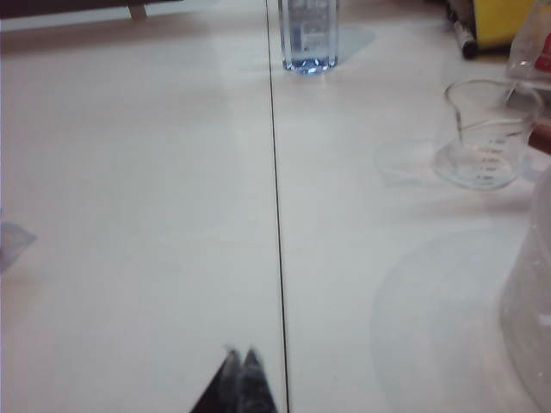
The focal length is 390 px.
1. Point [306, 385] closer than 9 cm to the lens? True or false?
false
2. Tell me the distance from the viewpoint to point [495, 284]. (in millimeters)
219 mm
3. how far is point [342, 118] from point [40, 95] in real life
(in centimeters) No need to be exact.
34 cm
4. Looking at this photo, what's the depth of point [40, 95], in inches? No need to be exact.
17 in
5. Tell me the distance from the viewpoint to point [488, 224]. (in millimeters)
251 mm
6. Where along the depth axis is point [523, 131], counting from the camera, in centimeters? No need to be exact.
25 cm
